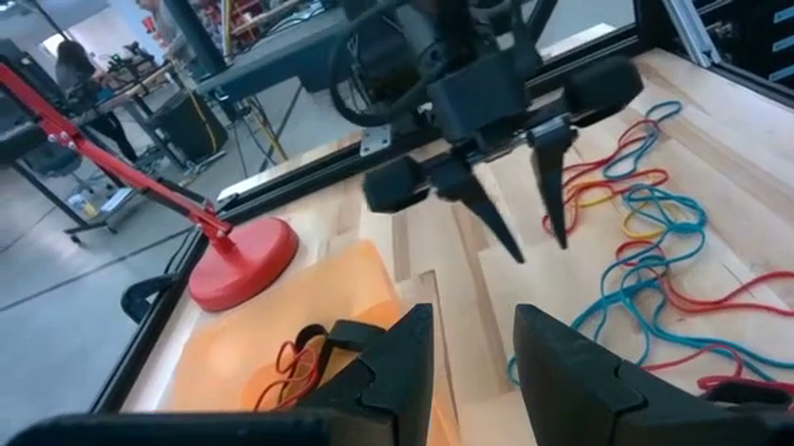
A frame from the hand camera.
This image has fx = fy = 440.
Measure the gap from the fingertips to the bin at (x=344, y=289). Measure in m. 0.355 metres
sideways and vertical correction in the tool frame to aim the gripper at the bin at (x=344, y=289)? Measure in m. left 0.105 metres, then down 0.138 metres
